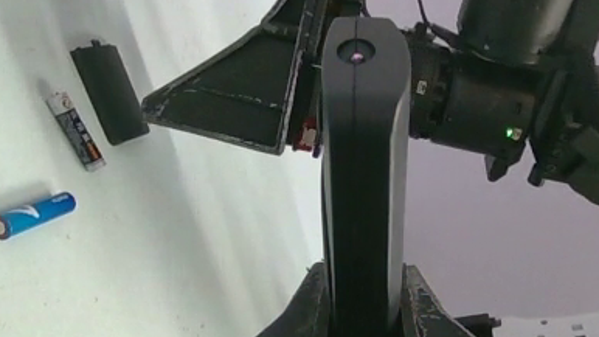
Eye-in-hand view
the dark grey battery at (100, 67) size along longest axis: 5.6cm
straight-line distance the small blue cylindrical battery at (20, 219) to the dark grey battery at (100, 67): 11.9cm
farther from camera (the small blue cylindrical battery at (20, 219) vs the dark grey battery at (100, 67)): The dark grey battery
